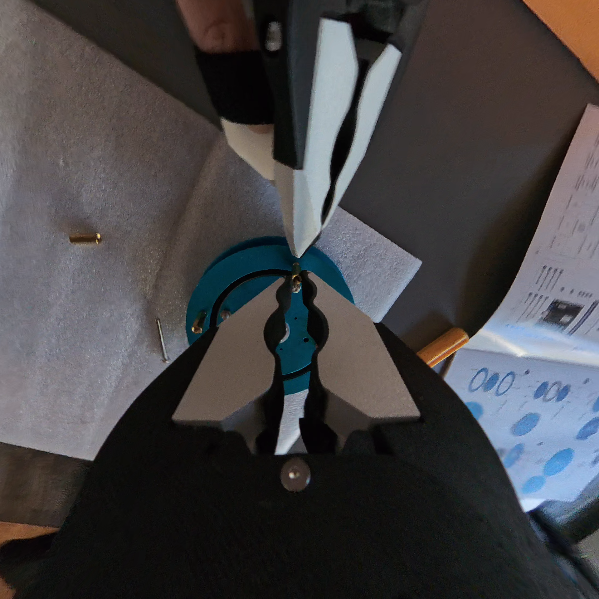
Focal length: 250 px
Prompt: Distance of the spot at (x=276, y=157) from the lens? Answer in a sentence.
Response: I'd estimate 0.102 meters.

Prompt: Distance of the spot at (x=177, y=255) from the lens? Answer in a sentence.
Response: I'd estimate 0.175 meters.

Prompt: Distance of the spot at (x=591, y=351) from the lens? Answer in a sentence.
Response: I'd estimate 0.253 meters.

Prompt: Distance of the spot at (x=71, y=342) from the lens? Answer in a sentence.
Response: I'd estimate 0.187 meters.

Prompt: Distance of the spot at (x=475, y=254) from the lens? Answer in a sentence.
Response: I'd estimate 0.210 meters.

Prompt: Distance of the spot at (x=485, y=192) from the lens? Answer in a sentence.
Response: I'd estimate 0.192 meters.

Prompt: depth from camera for the spot at (x=496, y=377)
Tell me briefly.
Response: Around 0.266 meters.

